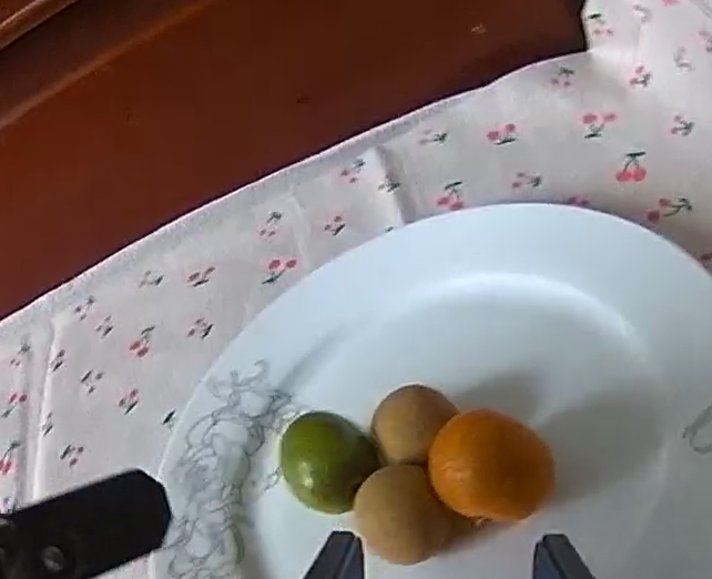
(1) Please report the distance between the lens and the green fruit near [327, 460].
Solution: 24 cm
(2) So how far is the white plate near [507, 301] from the green fruit near [327, 460]?
Solution: 9 cm
(3) which one closer to camera, the orange near [490, 464] or the spot at [6, 343]?
Solution: the orange near [490, 464]
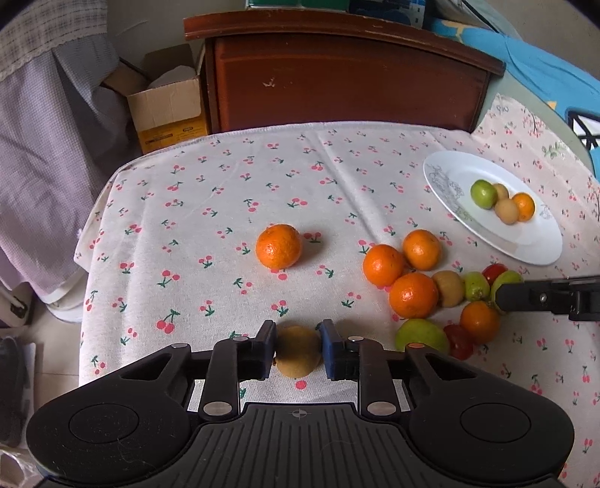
(4) Please report the distance between the lens and the brown kiwi near [298, 351].
Solution: 13 cm
(5) So how far is the lone orange near [278, 246] from the brown kiwi near [298, 351]?
Solution: 8 cm
(6) which one closer to camera, the open cardboard box near [165, 109] or the tabletop near [225, 210]?
Solution: the tabletop
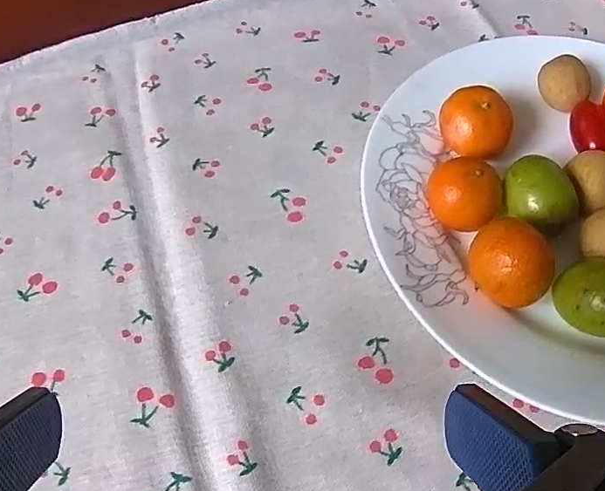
(7) Please report the distance between the lens and the plate near [560, 385].
Solution: 21 cm
(8) So how far is the plate near [560, 385] from the green fruits near [600, 296]?
Solution: 3 cm
(9) which one closer to camera, the bare cloth near [115, 246] or the green fruits near [600, 296]?
Solution: the green fruits
